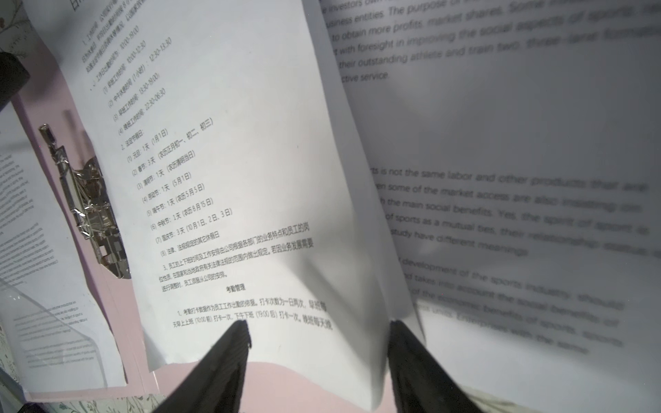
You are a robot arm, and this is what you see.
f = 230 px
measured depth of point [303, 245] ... 11 cm
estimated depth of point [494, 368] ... 10 cm
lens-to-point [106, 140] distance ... 16 cm
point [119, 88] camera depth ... 15 cm
